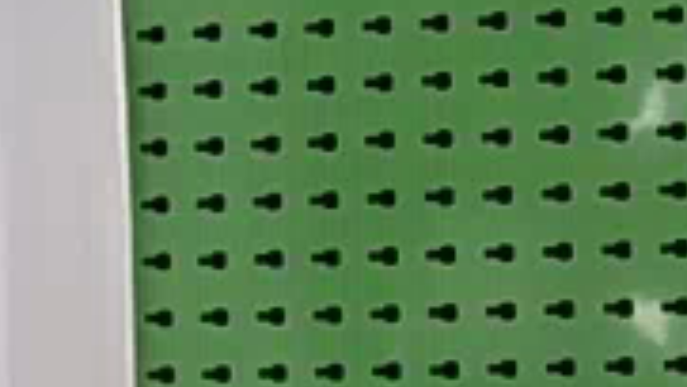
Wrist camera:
Judging from the image, how far is the spot at (119,47) from the spot at (586,225)? Answer in centimeters. Answer: 42.5
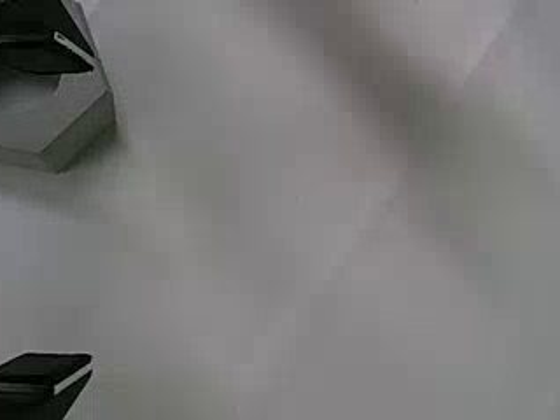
Judging from the image, how far is the spot at (417,51) from the spot at (352,149)? Answer in centimeters. Answer: 12.2
